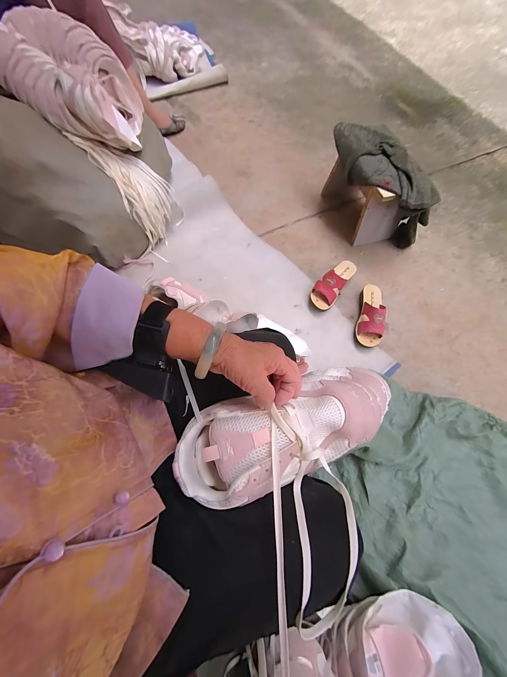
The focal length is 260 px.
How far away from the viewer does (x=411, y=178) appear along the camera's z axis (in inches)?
30.35

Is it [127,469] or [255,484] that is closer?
[127,469]

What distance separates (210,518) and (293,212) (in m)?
1.04

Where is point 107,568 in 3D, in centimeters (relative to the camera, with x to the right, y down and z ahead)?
(-10.5, 16.6, 18.4)

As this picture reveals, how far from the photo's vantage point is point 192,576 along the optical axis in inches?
10.43

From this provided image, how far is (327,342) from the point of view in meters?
0.82

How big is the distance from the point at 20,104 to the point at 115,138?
0.22 m

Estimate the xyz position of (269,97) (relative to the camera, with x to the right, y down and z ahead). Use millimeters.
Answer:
(83, -1252, 1329)

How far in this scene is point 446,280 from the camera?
0.94m

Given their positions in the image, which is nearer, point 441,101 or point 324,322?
point 324,322

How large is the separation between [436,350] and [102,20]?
1575 mm

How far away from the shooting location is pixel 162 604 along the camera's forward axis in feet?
0.82

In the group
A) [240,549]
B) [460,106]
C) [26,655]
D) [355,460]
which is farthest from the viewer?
[460,106]

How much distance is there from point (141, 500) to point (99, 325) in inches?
6.27

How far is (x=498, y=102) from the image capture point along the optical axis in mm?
1403

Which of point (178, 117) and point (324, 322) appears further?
point (178, 117)

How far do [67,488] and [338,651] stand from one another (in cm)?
64.4

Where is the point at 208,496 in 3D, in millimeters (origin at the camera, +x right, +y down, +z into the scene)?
(-53, 185, 300)

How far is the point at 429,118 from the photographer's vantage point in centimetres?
132.2

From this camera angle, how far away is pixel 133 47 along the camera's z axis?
102.2 cm

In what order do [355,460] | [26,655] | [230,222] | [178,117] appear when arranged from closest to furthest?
[26,655]
[355,460]
[230,222]
[178,117]

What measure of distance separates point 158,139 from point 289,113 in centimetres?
72.8

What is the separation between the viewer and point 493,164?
1183 mm
